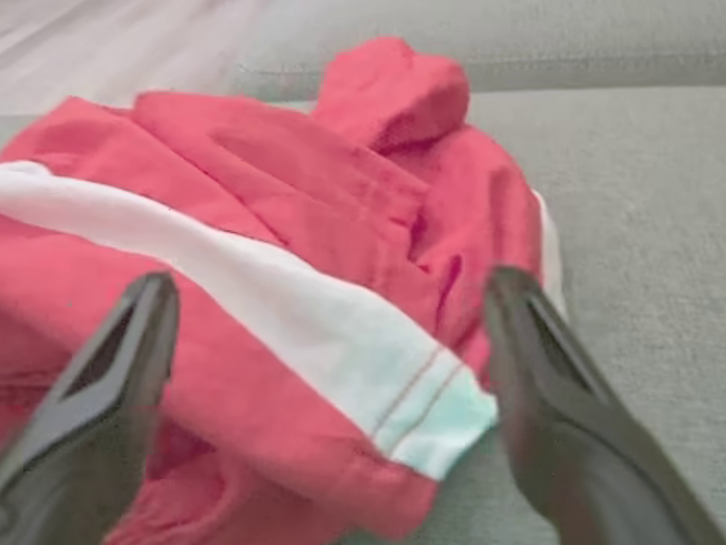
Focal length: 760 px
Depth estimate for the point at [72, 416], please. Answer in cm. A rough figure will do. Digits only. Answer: 8
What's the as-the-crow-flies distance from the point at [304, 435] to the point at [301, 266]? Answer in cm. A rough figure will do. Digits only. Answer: 4
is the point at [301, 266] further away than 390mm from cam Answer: No.
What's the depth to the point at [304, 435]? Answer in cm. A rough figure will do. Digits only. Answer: 16
